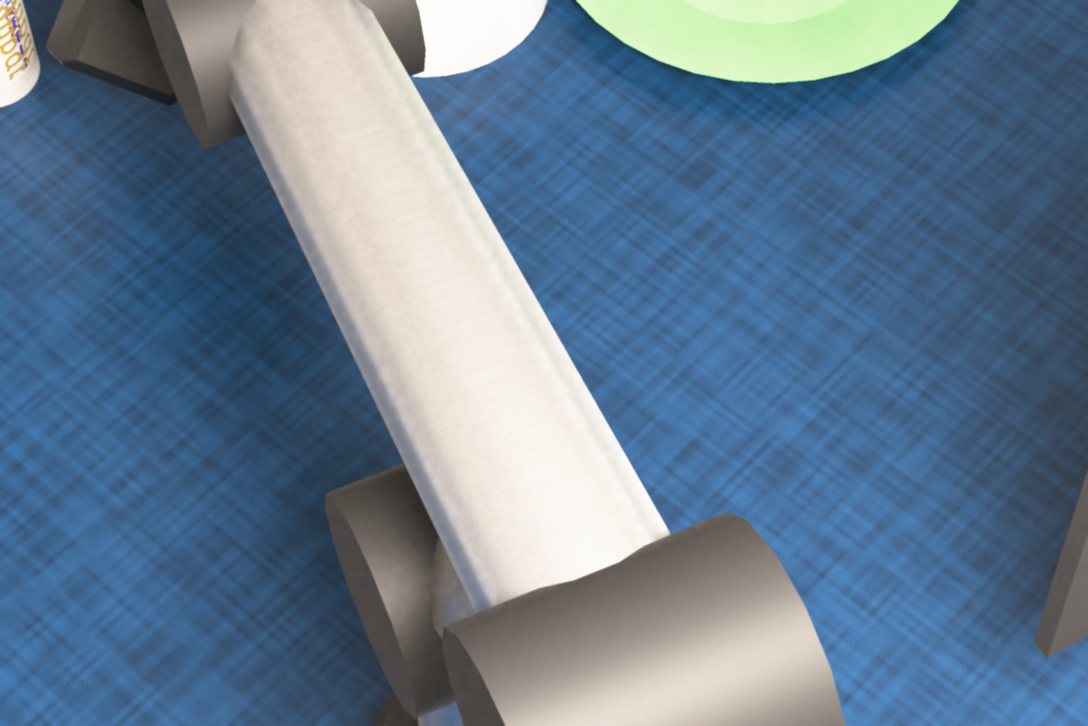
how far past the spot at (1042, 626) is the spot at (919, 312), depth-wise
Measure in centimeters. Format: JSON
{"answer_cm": 21.0}
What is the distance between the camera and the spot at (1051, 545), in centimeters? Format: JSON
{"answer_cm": 103.7}
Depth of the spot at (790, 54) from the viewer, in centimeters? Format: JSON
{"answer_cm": 116.6}
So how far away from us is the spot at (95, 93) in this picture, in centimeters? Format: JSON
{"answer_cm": 117.6}
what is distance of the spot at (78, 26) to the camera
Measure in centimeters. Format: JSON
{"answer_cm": 103.8}
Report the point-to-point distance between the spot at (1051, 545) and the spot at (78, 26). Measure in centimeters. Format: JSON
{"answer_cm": 45.0}
